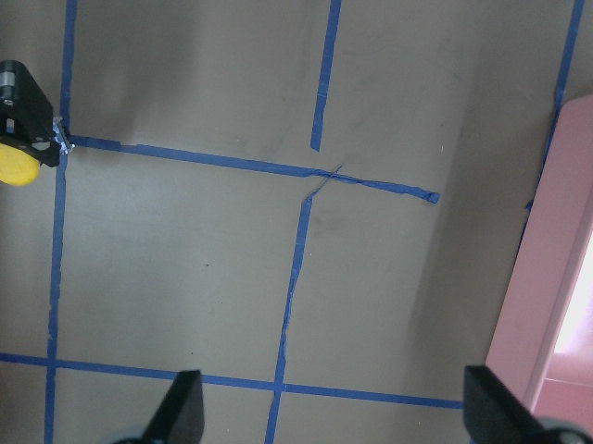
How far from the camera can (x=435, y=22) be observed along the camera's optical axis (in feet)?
1.35

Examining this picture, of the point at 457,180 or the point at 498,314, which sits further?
the point at 498,314

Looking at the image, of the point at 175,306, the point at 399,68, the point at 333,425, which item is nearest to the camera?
the point at 399,68

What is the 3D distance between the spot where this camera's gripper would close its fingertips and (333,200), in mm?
291

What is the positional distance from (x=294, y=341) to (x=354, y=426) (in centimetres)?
12.6

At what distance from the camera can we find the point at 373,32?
0.41 metres

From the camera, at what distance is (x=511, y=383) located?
418mm

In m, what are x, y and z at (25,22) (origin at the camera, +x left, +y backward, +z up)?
(0.250, -0.392, 0.185)

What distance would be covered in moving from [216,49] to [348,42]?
0.13 meters

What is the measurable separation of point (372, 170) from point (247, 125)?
0.13 m

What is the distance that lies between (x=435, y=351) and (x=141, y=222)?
1.127 feet

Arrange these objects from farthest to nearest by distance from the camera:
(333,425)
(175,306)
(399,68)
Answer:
(333,425)
(175,306)
(399,68)

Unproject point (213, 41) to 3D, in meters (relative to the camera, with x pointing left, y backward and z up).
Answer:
(0.079, -0.404, 0.172)

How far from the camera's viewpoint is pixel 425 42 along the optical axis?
16.30 inches

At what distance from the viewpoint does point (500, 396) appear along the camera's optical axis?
4.83 inches

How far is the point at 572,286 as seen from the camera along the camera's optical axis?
1.191 ft

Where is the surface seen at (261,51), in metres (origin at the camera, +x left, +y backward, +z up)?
(0.034, -0.408, 0.164)

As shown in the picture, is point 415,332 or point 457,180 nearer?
point 457,180

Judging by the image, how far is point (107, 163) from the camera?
16.55 inches

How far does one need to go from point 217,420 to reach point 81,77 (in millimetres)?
383

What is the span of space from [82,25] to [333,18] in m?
0.23

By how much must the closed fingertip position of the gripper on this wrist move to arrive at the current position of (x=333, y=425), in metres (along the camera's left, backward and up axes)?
(-0.028, -0.327, -0.171)

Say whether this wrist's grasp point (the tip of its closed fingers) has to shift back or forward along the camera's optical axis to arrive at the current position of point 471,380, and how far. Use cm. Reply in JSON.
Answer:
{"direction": "back", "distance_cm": 2.2}

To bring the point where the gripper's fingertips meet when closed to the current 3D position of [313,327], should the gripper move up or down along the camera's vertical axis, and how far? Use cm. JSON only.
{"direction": "down", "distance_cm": 5.5}

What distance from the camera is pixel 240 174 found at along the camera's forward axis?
0.43 m

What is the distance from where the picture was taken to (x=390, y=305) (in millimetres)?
464
